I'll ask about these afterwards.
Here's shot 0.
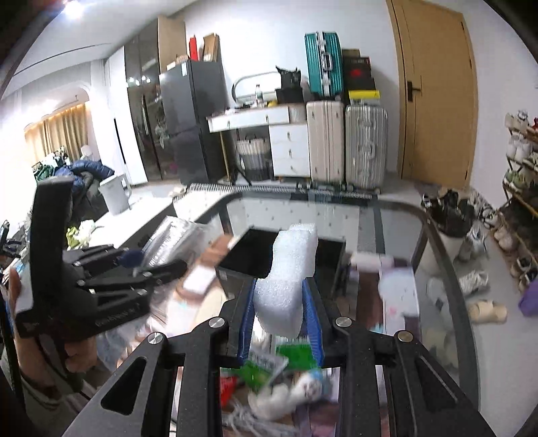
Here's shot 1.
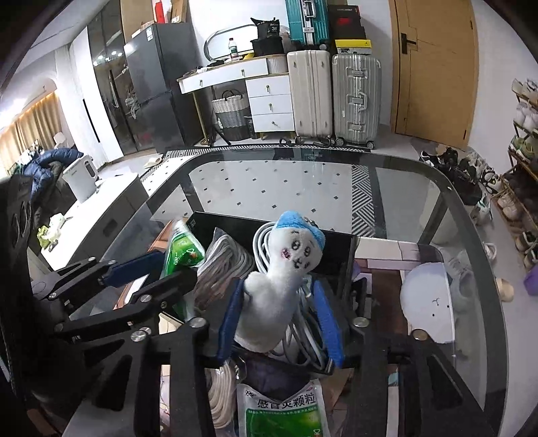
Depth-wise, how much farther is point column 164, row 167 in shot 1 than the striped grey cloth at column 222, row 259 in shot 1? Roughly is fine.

1.4m farther.

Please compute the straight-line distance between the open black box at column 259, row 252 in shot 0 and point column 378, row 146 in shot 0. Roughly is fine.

Roughly 1.5m in a straight line.

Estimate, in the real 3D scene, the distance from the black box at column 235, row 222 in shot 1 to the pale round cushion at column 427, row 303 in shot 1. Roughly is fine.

Close to 0.2m.

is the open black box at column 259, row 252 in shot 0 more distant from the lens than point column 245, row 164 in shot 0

No

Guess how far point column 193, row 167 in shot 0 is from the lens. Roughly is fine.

2.1m.

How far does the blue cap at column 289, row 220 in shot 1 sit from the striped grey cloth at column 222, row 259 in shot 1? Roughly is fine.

Somewhere around 0.1m.

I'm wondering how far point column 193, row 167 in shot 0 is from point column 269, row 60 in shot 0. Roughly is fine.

Around 1.4m.

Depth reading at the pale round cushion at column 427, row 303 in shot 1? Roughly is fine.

The camera is 0.2m from the pale round cushion at column 427, row 303 in shot 1.

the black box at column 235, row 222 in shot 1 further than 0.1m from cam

Yes

